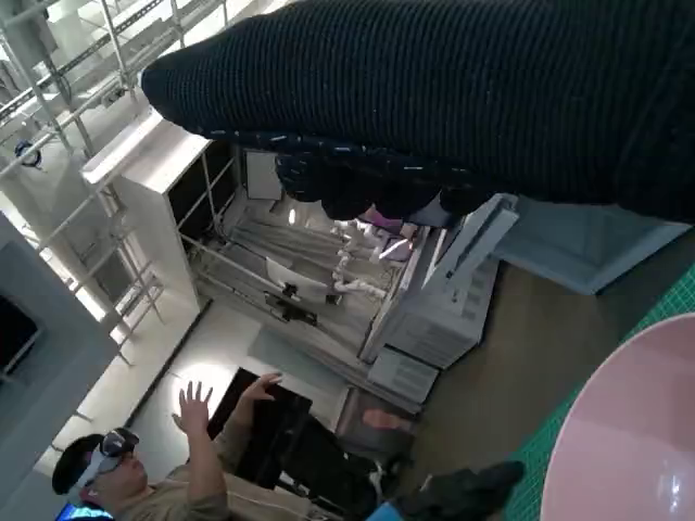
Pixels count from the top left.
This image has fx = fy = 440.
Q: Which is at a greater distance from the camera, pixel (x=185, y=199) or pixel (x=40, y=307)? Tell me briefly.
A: Of the two, pixel (x=185, y=199) and pixel (x=40, y=307), the farther is pixel (x=185, y=199).
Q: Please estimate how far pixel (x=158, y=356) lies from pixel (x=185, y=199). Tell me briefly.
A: distance from pixel (x=158, y=356) to pixel (x=185, y=199) is roughly 1.51 metres
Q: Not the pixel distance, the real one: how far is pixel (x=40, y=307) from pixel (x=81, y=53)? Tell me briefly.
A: The vector from pixel (x=40, y=307) to pixel (x=81, y=53) has a length of 1.56 metres.
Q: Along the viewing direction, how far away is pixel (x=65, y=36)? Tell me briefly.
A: From the lens, pixel (x=65, y=36) is about 2.45 metres away.
